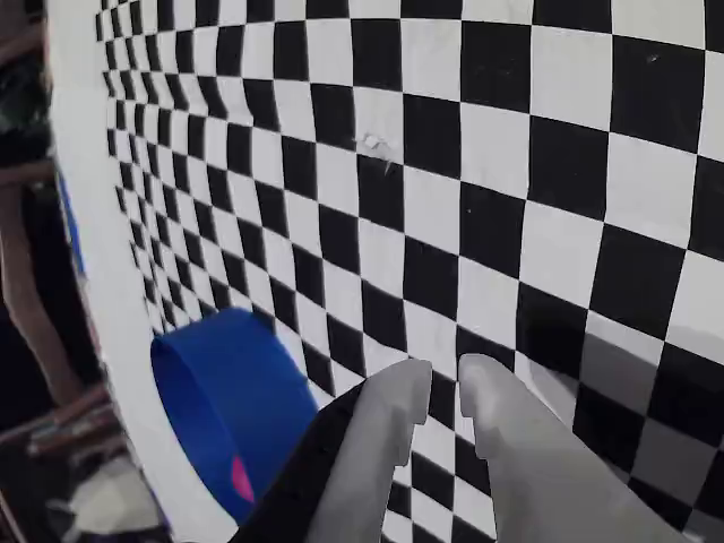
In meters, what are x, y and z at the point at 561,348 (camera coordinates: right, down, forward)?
(0.037, 0.019, 0.144)

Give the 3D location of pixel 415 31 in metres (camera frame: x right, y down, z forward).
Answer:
(0.002, -0.059, 0.145)

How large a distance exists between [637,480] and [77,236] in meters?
0.545

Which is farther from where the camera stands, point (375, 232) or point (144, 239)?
point (144, 239)

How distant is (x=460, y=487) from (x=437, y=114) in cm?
12.1

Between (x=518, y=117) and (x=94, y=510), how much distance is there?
139.3cm

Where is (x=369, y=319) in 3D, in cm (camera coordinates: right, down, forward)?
(-1.2, 1.7, 19.8)

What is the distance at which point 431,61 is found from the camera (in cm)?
14.5

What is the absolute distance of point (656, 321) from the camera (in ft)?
0.400

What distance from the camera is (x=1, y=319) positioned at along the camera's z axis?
87.9 cm

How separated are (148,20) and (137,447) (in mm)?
554

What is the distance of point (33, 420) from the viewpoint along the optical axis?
1.067m

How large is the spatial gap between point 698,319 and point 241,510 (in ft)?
0.806

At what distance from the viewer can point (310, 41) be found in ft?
0.573

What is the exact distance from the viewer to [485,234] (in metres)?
0.150

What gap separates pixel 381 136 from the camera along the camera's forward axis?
0.166m

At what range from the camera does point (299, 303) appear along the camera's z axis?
0.229m

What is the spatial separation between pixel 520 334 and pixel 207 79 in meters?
0.160

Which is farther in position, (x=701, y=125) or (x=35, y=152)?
(x=35, y=152)

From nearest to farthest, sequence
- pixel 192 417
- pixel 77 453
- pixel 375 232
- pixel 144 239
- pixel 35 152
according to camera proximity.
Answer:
pixel 375 232, pixel 192 417, pixel 144 239, pixel 35 152, pixel 77 453

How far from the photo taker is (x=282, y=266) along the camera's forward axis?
0.759 ft

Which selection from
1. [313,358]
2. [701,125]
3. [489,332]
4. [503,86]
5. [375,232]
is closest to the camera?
[701,125]
